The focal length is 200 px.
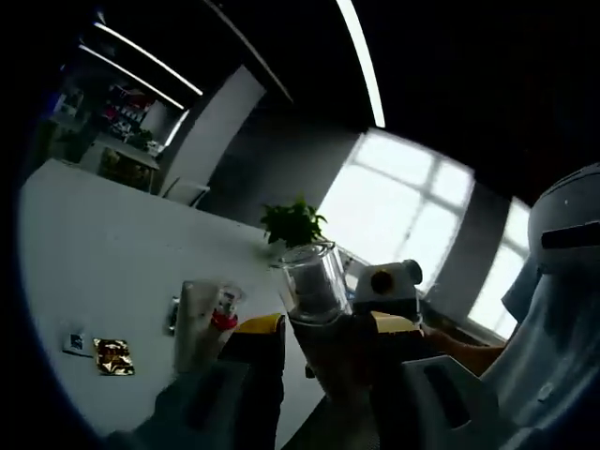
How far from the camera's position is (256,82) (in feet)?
7.10

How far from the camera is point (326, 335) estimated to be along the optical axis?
8.9cm

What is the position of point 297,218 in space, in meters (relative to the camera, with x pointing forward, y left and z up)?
(1.068, 0.119, 0.064)

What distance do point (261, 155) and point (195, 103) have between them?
4.506 feet

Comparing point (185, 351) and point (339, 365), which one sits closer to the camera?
point (339, 365)

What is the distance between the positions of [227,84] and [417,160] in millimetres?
2715

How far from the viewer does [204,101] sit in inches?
73.57

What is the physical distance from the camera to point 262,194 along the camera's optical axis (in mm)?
2751

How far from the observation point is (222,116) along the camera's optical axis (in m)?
2.11

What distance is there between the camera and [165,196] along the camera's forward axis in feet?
2.96

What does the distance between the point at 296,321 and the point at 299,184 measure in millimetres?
2661

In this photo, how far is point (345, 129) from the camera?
2.64 metres

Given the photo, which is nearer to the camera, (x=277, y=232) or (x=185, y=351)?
(x=185, y=351)

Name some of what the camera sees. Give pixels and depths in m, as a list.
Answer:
- potted plant (292, 225): 1.042 m

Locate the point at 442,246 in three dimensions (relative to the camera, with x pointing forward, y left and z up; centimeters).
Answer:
(207.1, -147.4, -18.4)

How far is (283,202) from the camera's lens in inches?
104.79

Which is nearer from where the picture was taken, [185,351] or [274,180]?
[185,351]

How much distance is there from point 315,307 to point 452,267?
8.248 feet
